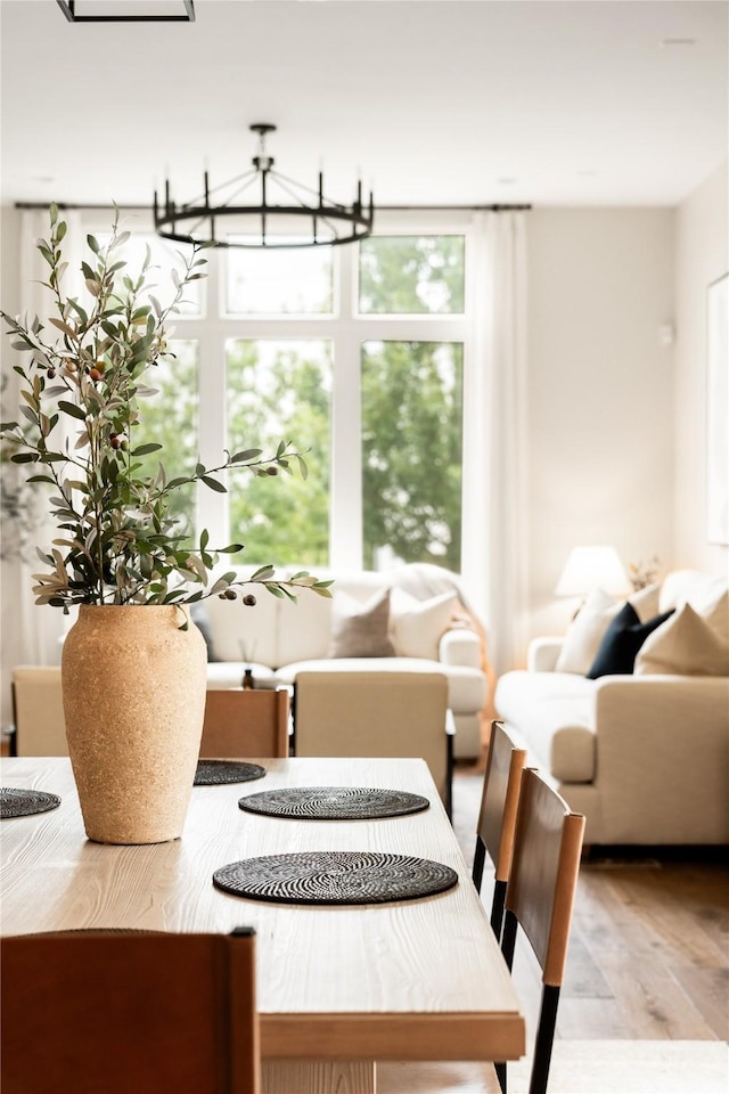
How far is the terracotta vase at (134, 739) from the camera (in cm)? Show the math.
Opposite edges: (133, 604), (133, 844)
Real size ≈ 34.7 cm
Size in pixels = 844 − 604 = 240 px
Focal length ≈ 1250 px
Depth = focal length × real size ÷ size in pixels = 1250 × 34.7 ÷ 240 = 180.7 cm
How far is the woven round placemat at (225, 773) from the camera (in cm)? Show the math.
Opposite edges: (195, 773), (265, 773)
Real size ≈ 13.5 cm
Size in pixels = 265 − 195 = 70 px
Depth = focal length × real size ÷ size in pixels = 1250 × 13.5 ÷ 70 = 241.1 cm
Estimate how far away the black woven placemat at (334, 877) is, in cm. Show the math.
Opposite edges: (212, 877), (457, 877)
Real size ≈ 31.7 cm
Size in pixels = 457 − 212 = 245 px
Depth = focal length × real size ÷ size in pixels = 1250 × 31.7 ÷ 245 = 161.7 cm
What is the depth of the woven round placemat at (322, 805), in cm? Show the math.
Opposite edges: (238, 803), (429, 803)
Real size ≈ 31.9 cm
Size in pixels = 429 − 238 = 191 px
Depth = focal length × real size ÷ size in pixels = 1250 × 31.9 ÷ 191 = 208.8 cm
